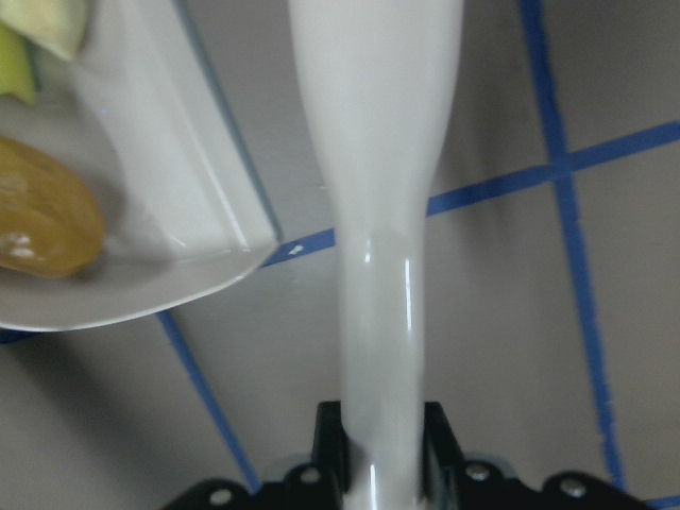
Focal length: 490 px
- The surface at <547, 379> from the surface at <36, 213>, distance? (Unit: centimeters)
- Looks like 29.3 centimeters.
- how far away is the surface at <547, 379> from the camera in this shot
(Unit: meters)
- Somewhere near 0.292 meters.
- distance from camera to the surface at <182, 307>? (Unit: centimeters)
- About 30.5 centimeters.
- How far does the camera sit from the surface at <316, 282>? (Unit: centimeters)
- I'd estimate 28.5 centimeters.
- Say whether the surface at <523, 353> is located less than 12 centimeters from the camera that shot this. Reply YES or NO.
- NO
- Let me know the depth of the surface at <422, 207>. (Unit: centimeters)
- Somewhere near 13.2 centimeters.
